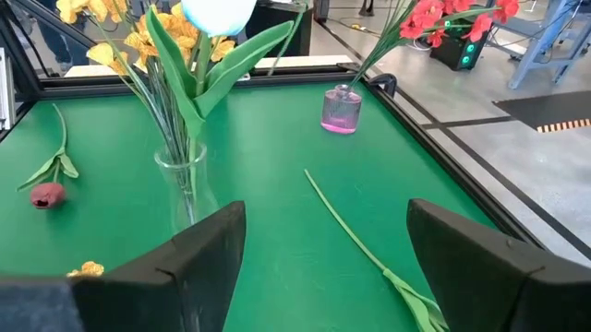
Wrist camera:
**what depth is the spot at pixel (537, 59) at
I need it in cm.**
275.2 centimeters

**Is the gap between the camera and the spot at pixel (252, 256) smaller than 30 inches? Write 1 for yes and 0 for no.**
1

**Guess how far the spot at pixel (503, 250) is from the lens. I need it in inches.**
2.6 inches

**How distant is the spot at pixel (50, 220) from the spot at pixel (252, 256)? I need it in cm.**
26.5 centimeters

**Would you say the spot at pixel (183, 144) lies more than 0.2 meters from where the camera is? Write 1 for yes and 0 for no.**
1

